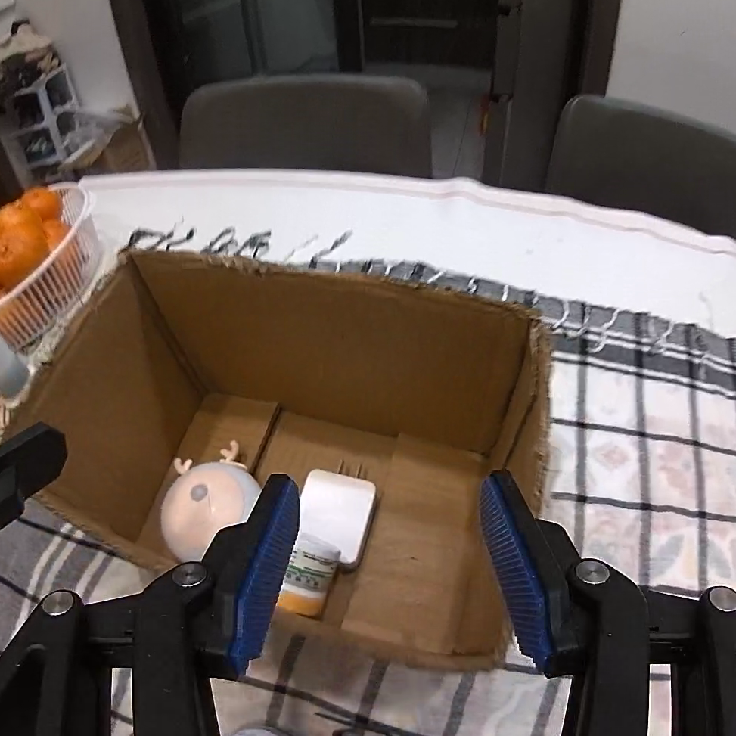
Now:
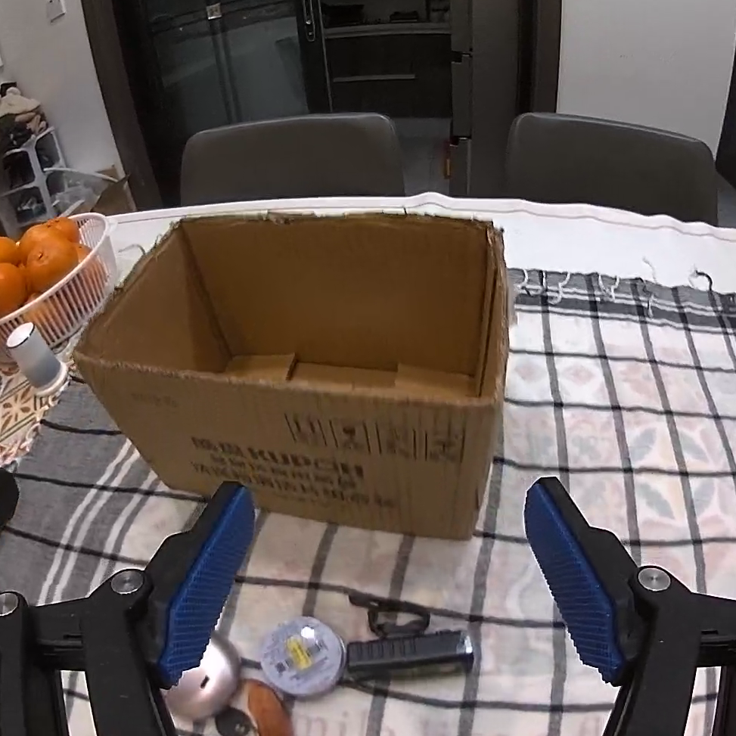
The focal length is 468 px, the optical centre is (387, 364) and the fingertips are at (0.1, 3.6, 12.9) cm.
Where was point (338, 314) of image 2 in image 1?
[327, 376]
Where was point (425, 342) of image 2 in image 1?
[434, 414]
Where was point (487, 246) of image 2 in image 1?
[526, 341]
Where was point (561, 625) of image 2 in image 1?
out of view
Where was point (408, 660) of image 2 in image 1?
out of view
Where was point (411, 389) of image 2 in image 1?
[411, 470]
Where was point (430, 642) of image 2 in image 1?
out of view
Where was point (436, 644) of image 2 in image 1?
out of view
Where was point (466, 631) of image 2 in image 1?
out of view
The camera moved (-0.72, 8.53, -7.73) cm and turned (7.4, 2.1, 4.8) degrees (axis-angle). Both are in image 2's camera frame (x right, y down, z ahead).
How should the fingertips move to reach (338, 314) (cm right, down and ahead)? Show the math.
In image 1: (327, 376)
Lens distortion: small
Corrected for the turn = (327, 376) rotated by (-7.4, -2.1, -4.8) degrees = (312, 443)
Disparity in y = 443 - 314 = 129 px
Pixels from centre = 443 - 364 = 79 px
Depth = (focal length * move down - pixels from centre * move ahead) / disparity = (468 * 8.53 - 79 * (-7.73)) / 129 = (3992.04 - (-610.67)) / 129 = 4602.71 / 129 = 35.7 cm
Right of the camera = (x - centre x) * depth / focal length = (338 - 387) * 35.7 / 468 = -3.7 cm
Down from the camera = (y - centre y) * depth / focal length = (314 - 364) * 35.7 / 468 = -3.8 cm
From the fingertips = (right, down, depth) - fingertips = (-3.7, -3.8, 35.7) - (0.1, 3.6, 12.9) = (-3.8, -7.4, 22.8) cm
Is that point where the fingertips would close? no
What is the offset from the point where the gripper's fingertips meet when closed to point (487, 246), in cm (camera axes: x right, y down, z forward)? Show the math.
In image 1: (526, 341)
Lens distortion: small
Corrected for the turn = (526, 341) rotated by (-7.4, -2.1, -4.8) degrees = (508, 391)
Disparity in y = 391 - 246 = 145 px
Pixels from centre = 391 - 364 = 27 px
Depth = (focal length * move down - pixels from centre * move ahead) / disparity = (468 * 8.53 - 27 * (-7.73)) / 145 = (3992.04 - (-208.71)) / 145 = 4200.75 / 145 = 29.0 cm
Right of the camera ~ 6.5 cm
Down from the camera ~ -7.6 cm
From the fingertips = (right, down, depth) - fingertips = (6.5, -7.6, 29.0) - (0.1, 3.6, 12.9) = (6.4, -11.2, 16.1) cm
Is that point where the fingertips would close? no
